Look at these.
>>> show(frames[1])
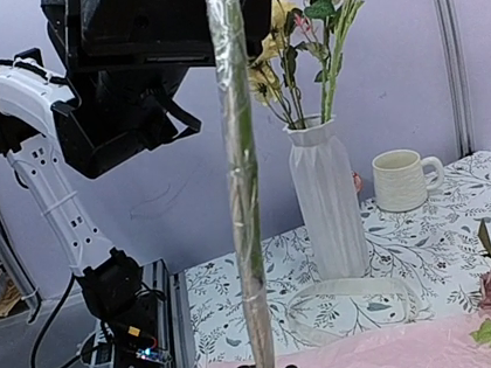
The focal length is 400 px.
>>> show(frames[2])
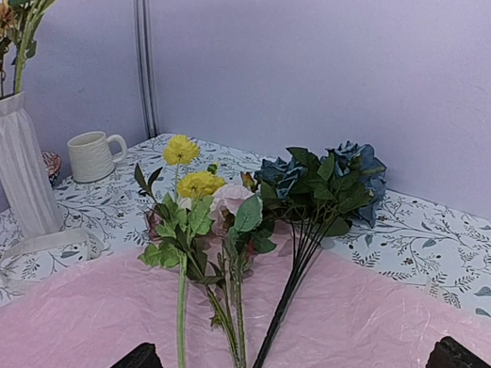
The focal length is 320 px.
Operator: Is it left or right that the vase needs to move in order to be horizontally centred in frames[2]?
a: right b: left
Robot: a
